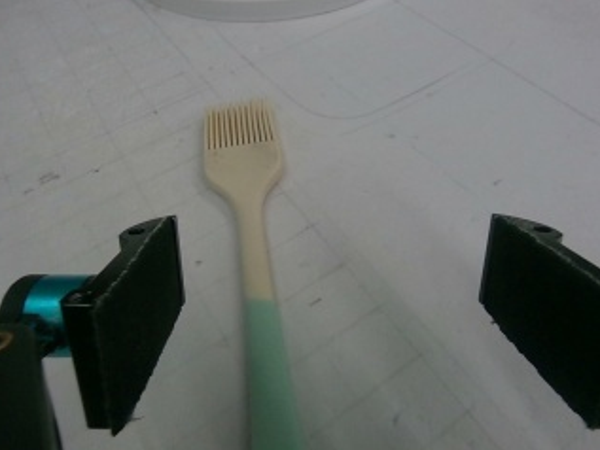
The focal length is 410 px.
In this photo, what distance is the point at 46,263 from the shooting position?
0.490 feet

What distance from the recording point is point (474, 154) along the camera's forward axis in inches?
6.78

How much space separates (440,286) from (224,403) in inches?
3.09

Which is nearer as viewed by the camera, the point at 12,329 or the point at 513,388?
the point at 12,329

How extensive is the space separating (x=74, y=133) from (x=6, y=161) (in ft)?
0.103

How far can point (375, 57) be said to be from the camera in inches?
8.36

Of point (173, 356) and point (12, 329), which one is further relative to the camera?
point (173, 356)

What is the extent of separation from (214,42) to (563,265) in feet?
0.684

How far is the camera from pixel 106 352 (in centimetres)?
6.8

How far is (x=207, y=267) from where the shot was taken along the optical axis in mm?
146

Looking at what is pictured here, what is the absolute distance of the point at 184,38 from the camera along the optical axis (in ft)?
0.752

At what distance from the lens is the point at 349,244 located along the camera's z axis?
14.9cm

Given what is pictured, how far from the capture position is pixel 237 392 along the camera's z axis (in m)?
0.122

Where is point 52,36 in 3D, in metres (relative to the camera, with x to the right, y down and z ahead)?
(-0.146, -0.111, 0.237)

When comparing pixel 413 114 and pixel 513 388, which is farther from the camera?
pixel 413 114

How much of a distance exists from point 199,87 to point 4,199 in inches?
3.95

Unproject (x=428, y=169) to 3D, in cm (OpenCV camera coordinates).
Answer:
(5.2, -2.3, 16.8)

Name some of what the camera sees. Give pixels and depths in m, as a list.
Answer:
- brush (254,254): 0.146 m
